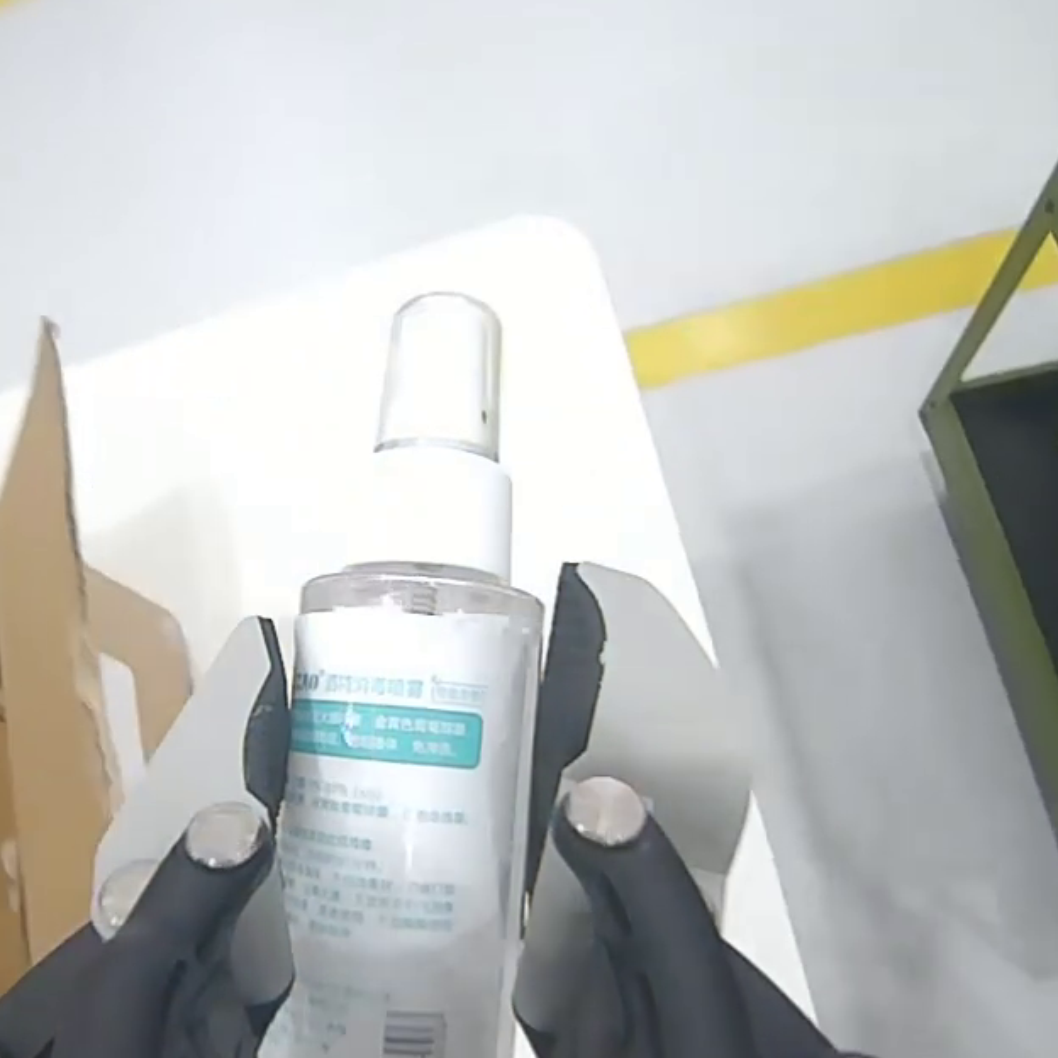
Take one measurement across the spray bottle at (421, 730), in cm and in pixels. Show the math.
Actual size ≈ 3.5 cm
Edges: (291, 721), (532, 739)
Size in the image = √((532 − 291)² + (739 − 721)²) = 242 px
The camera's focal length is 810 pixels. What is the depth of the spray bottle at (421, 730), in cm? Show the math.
Depth = focal length × actual size / size in the image = 810 × 3.5 / 242 = 11.7 cm
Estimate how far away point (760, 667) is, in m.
1.01
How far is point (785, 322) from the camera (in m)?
1.18
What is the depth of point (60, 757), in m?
0.31
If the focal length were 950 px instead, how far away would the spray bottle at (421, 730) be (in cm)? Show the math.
Depth = focal length × actual size / size in the image = 950 × 3.5 / 242 = 13.7 cm
